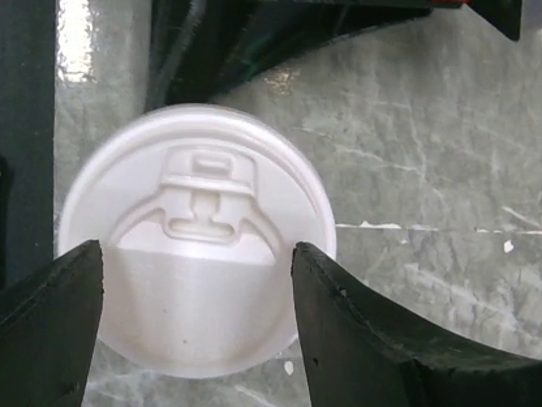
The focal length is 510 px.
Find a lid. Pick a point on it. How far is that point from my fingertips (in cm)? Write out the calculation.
Where the fingertips would meet: pixel (195, 253), depth ~ 14.9 cm
Lid: pixel (197, 200), depth ~ 15.4 cm
Forward = object depth - fingertip depth = 15.4 - 14.9 = 0.5 cm
Right of the fingertips ~ 0.0 cm
Down from the fingertips ~ -1.5 cm
Straight-line distance = sqrt(forward**2 + right**2 + down**2) = sqrt(0.5**2 + 0.0**2 + (-1.5)**2) = 1.6 cm
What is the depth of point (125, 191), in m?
0.154
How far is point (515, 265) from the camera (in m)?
0.293
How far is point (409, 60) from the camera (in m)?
0.273
